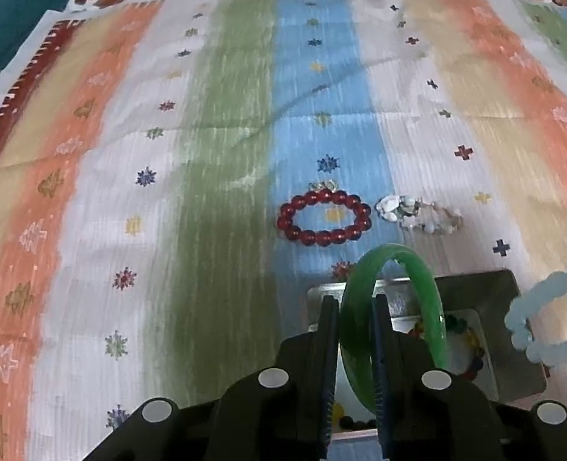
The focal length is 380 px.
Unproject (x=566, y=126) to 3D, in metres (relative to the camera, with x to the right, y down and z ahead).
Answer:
(0.357, -0.134, 0.367)

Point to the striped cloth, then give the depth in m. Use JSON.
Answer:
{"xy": [164, 181], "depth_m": 0.357}

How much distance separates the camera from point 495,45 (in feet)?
1.544

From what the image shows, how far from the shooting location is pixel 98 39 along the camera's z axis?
54.3cm

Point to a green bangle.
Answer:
(396, 303)

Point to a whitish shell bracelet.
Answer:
(417, 214)

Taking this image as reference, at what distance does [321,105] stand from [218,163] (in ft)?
0.432

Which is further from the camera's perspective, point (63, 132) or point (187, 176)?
point (63, 132)

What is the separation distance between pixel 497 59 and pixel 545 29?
236 mm

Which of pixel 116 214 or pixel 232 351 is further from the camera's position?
pixel 116 214

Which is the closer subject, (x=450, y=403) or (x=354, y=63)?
(x=450, y=403)

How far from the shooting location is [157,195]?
348mm

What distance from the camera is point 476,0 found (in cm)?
55.7

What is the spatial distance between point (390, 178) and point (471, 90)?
19.3 centimetres

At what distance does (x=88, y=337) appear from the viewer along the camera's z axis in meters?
0.271

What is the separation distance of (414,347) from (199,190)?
0.950 ft

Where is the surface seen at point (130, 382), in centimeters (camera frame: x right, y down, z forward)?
(-11.9, 11.2, 25.0)

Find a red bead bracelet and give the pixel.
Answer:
(326, 218)

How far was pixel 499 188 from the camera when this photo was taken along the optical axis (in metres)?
0.321

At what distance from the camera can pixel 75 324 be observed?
0.278 m

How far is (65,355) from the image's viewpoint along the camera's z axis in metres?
0.263
